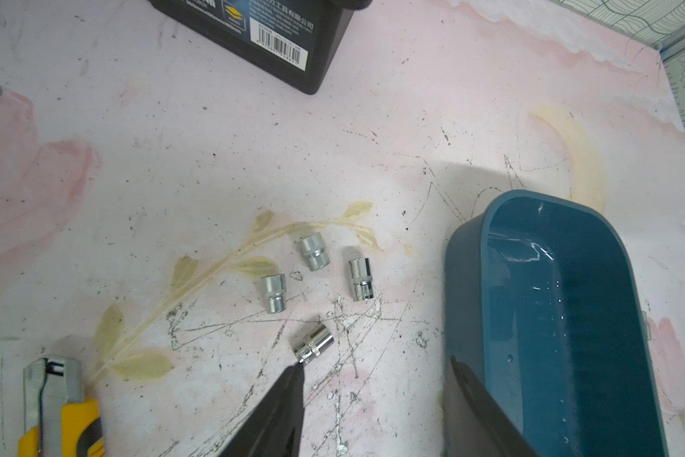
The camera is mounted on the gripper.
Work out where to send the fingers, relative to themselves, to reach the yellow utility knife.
Left 152 millimetres, down 63 millimetres, forward 13 millimetres

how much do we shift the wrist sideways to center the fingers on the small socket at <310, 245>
Left 47 millimetres

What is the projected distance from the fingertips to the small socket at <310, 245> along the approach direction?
Approximately 111 millimetres

